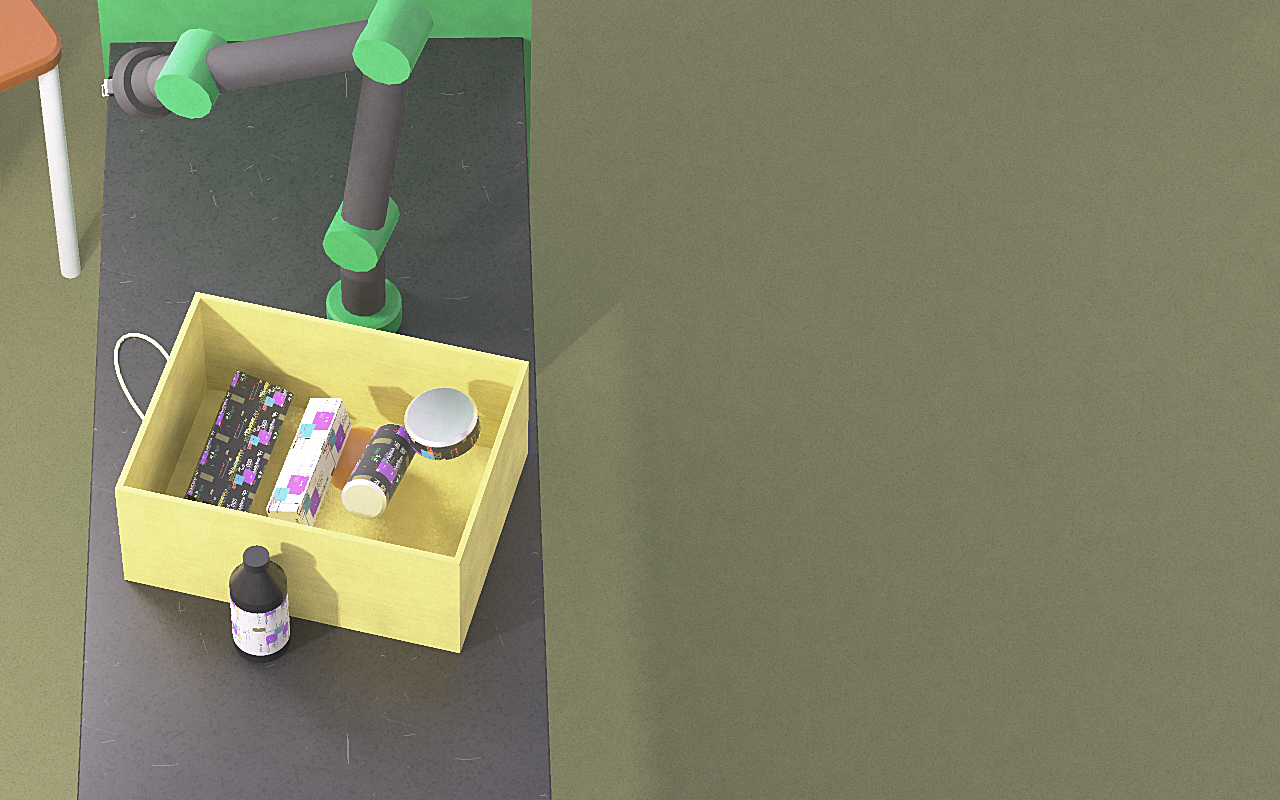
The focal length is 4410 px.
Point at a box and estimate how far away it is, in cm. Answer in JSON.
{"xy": [239, 443], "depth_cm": 509.7}
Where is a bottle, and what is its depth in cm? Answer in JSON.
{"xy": [259, 607], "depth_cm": 492.2}
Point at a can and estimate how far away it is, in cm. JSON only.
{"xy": [378, 472], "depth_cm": 498.9}
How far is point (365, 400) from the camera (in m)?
5.193
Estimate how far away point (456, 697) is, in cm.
498.3
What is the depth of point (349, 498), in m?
4.983
